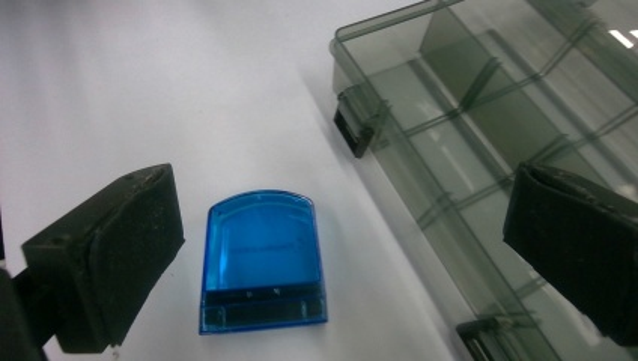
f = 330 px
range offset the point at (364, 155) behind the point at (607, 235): 116 mm
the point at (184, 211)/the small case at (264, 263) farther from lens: the point at (184, 211)
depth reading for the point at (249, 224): 142 mm
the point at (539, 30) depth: 198 mm
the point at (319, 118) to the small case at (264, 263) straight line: 91 mm
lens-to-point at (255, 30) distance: 216 mm
